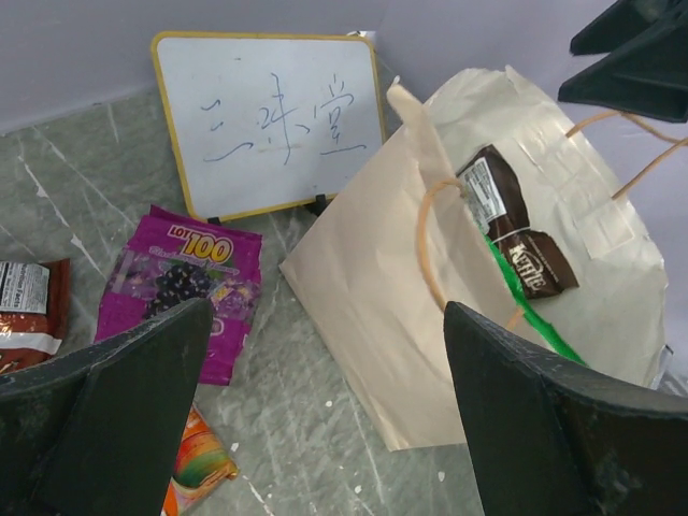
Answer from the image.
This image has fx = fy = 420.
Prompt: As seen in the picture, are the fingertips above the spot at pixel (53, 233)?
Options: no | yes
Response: no

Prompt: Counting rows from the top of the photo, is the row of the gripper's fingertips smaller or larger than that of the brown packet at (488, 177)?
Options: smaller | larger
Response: larger

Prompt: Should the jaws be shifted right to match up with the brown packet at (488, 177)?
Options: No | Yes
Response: Yes

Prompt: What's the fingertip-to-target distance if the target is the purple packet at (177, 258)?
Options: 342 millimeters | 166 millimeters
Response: 342 millimeters

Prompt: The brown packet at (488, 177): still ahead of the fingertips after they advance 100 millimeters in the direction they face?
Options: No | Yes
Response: Yes

